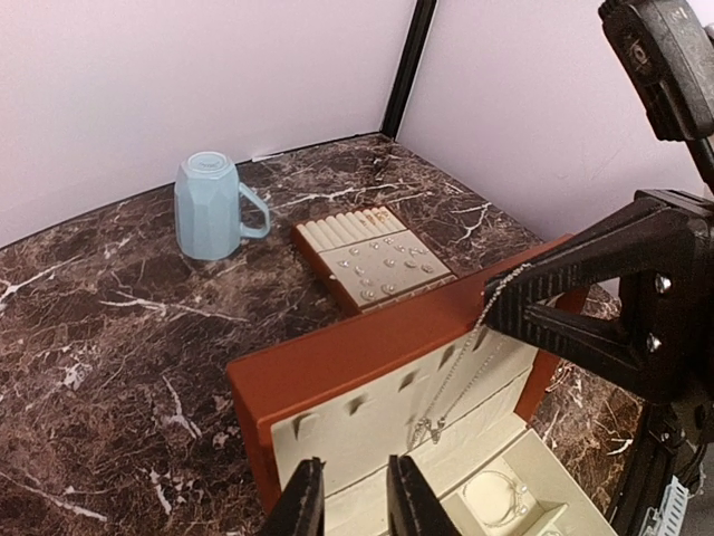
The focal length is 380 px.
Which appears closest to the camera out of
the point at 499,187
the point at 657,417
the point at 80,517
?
the point at 80,517

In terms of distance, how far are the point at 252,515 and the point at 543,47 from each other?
79.5 centimetres

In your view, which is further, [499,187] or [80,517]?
[499,187]

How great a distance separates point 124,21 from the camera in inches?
13.78

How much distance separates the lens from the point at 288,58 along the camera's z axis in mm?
568

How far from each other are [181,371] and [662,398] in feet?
1.172

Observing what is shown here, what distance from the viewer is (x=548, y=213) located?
0.681m

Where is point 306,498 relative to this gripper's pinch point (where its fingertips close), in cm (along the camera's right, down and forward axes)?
(-1.1, -0.6, -2.2)

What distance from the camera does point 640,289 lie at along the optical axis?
10.7 cm

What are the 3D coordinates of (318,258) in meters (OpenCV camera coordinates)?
(-0.034, -0.013, 0.447)

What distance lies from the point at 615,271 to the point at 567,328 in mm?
29

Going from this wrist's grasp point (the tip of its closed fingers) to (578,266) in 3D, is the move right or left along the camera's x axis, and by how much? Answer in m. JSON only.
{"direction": "right", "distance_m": 0.072}

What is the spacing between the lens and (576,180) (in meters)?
0.612

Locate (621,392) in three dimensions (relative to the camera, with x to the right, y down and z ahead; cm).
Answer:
(37.3, 16.7, 40.9)

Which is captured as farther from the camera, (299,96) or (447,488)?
(299,96)

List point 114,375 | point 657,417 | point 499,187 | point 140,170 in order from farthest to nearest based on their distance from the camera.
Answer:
point 499,187 > point 140,170 > point 657,417 > point 114,375

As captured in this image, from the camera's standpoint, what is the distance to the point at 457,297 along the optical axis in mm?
154

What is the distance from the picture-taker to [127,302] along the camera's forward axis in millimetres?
368

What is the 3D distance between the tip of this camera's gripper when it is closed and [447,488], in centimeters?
18.4

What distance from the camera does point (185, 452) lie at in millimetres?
276

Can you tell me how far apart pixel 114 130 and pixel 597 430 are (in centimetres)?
73.1

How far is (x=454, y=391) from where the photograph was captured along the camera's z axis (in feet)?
0.631

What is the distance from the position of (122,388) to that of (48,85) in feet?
1.210

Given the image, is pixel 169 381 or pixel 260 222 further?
pixel 260 222

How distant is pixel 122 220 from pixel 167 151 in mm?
135

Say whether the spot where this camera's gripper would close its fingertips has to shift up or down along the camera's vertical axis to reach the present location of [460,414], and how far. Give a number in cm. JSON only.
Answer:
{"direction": "down", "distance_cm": 3.5}

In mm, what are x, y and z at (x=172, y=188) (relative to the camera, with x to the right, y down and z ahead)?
(-263, -122, 527)
